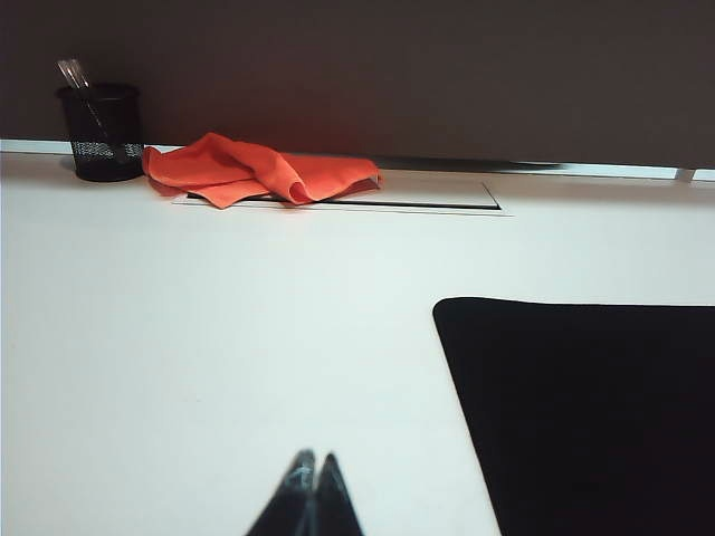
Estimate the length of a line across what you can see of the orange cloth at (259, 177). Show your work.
Actual span ≈ 25.5 cm
Edges: (144, 158), (351, 193)
Span in the image = √((351 − 144)² + (193 − 158)²) = 210 px
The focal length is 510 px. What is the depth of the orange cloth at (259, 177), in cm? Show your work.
Depth = focal length × actual span / span in the image = 510 × 25.5 / 210 = 61.9 cm
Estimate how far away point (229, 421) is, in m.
0.30
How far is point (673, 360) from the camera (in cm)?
37.3
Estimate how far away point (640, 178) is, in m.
0.75
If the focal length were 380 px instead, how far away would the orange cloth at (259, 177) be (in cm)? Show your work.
Depth = focal length × actual span / span in the image = 380 × 25.5 / 210 = 46.1 cm
